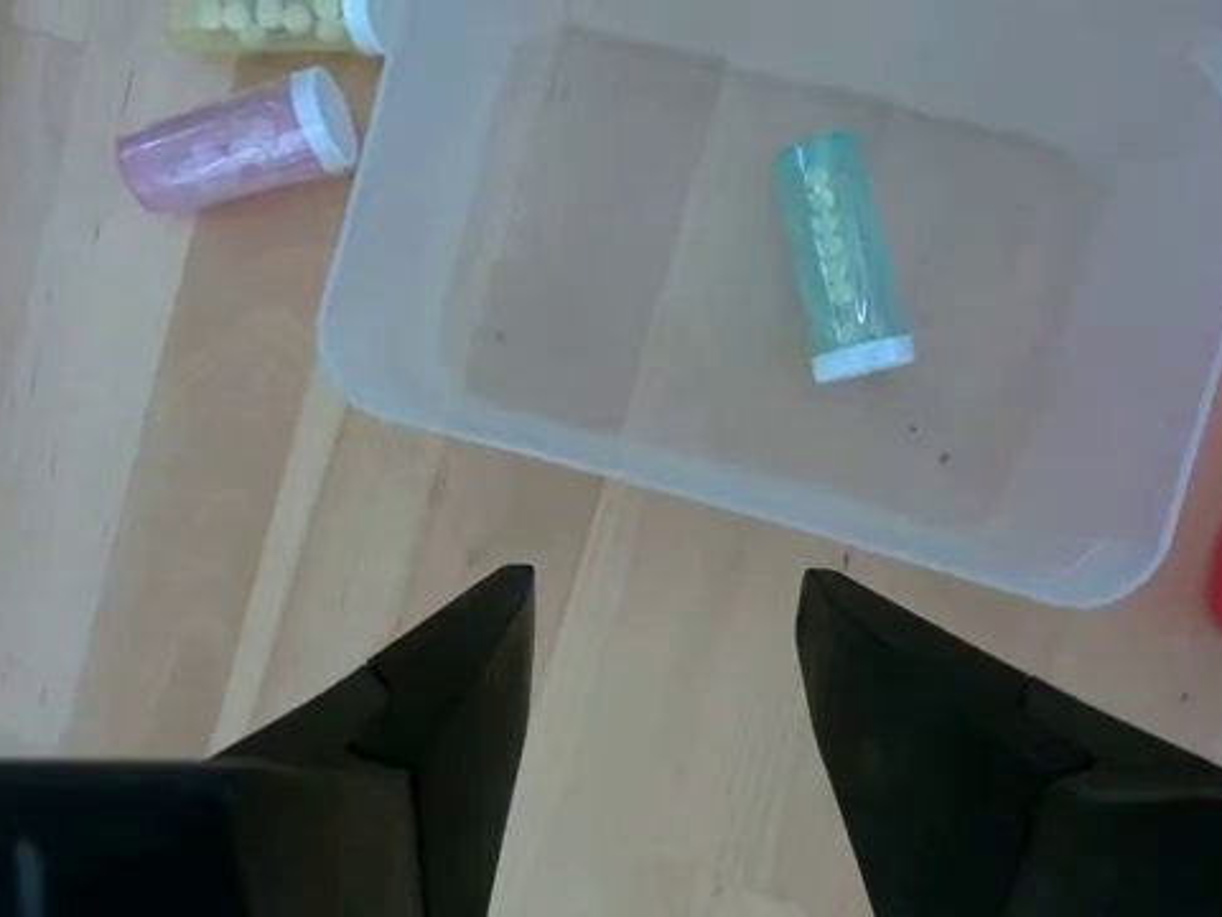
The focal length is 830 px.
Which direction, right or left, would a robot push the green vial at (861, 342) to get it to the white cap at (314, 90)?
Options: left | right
left
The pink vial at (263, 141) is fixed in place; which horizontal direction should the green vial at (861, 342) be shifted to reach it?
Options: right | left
left
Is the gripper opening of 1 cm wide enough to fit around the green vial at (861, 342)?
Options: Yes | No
No
